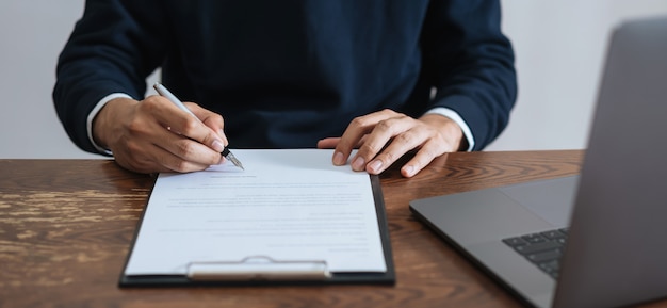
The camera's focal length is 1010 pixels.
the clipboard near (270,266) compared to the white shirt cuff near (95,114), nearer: clipboard
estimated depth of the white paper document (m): 0.927
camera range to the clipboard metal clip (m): 0.832
